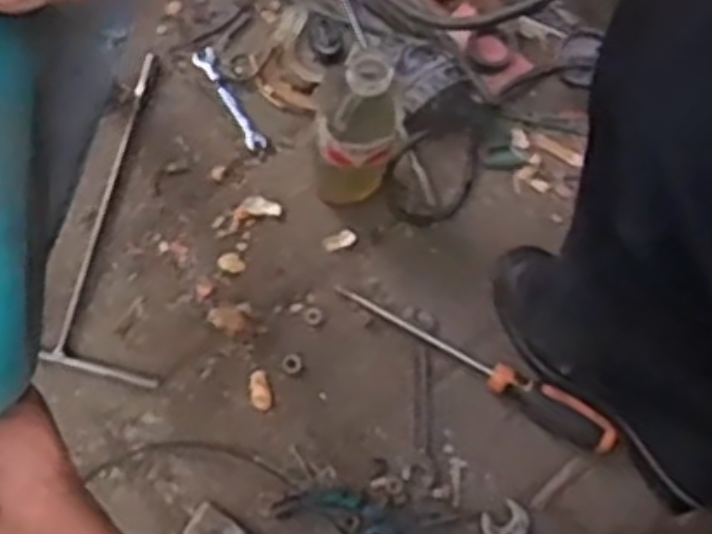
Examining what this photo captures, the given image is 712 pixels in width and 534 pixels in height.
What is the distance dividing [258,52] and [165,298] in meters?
0.256

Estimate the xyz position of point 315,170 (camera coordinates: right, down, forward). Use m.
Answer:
(-0.039, -0.090, 1.023)

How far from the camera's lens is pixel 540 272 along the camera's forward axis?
99.5 centimetres

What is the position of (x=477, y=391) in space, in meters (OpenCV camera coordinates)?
(0.101, 0.104, 0.979)

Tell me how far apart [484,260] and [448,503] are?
0.705 ft

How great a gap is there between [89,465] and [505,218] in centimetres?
43.2

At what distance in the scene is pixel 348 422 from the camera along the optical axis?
969 millimetres

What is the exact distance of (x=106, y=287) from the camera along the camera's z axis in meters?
0.973

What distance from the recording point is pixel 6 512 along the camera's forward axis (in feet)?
1.122

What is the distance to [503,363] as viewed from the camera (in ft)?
3.209

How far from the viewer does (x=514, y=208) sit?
1.042 m

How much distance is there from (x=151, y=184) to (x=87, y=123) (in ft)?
1.479

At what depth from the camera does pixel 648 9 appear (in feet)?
1.637

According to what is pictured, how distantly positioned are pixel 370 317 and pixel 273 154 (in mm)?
178

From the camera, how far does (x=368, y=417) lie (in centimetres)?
97.2

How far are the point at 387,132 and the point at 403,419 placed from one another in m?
0.257

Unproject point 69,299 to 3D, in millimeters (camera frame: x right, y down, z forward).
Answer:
(-248, 29, 942)

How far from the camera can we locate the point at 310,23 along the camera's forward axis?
1.050 m
